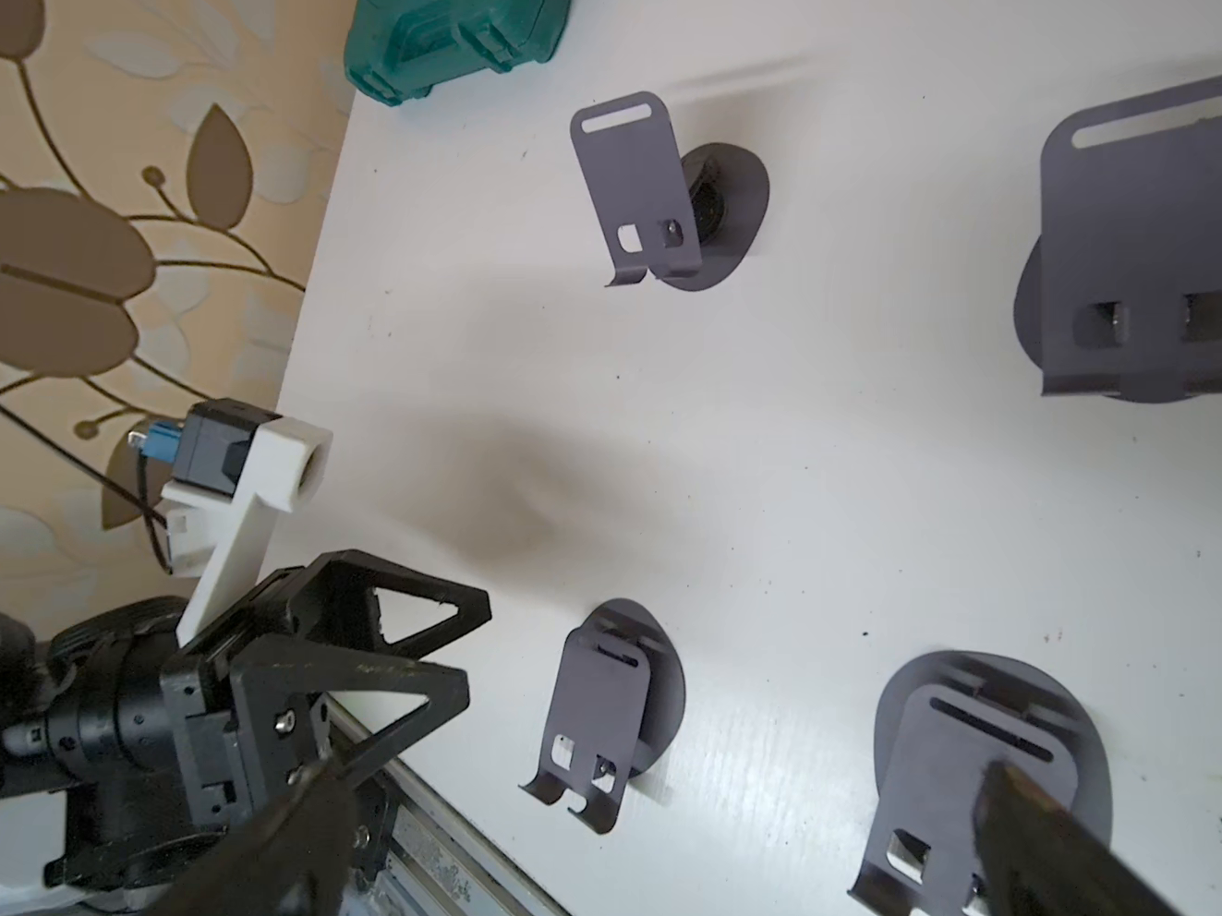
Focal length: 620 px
Could you tell me whether the grey round-based metal phone stand @ <616, 710> would fit into a gap 3 centimetres wide? Return a boolean. Answer: false
